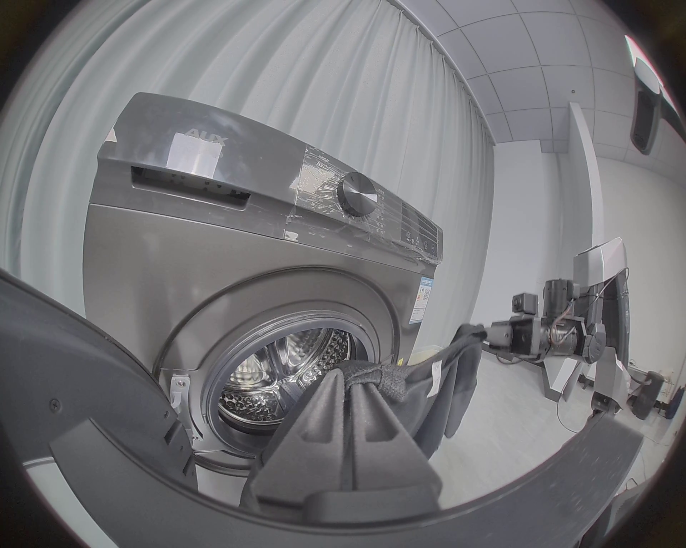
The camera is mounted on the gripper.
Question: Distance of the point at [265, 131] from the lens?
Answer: About 16.3 centimeters.

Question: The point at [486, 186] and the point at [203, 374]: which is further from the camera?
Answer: The point at [486, 186].

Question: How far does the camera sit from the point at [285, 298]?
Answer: About 22.9 centimeters.

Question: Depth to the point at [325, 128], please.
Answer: About 63.6 centimeters.

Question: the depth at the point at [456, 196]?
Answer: About 129.8 centimeters.

